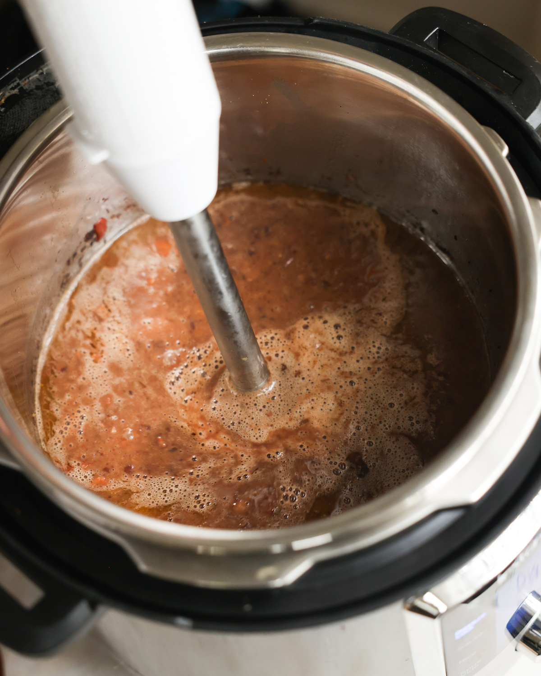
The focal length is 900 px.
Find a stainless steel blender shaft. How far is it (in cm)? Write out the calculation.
Location: (220, 301)
Opposite edges: (188, 218), (255, 389)
Span in pixels = √((255 - 188)² + (389 - 218)²) = 184 px
True span ≈ 8.4 cm
Distance from the camera = focal length · true span / span in pixels = 900 · 8.4 / 184 = 41.1 cm
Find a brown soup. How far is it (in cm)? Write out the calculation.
Location: (314, 340)
Opposite edges: (40, 412), (477, 324)
Span in pixels = √((477 - 40)² + (412 - 324)²) = 446 px
True span ≈ 24.3 cm
Distance from the camera = focal length · true span / span in pixels = 900 · 24.3 / 446 = 49.0 cm
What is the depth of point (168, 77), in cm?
31.3
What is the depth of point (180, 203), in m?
0.353
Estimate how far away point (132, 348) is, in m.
0.508
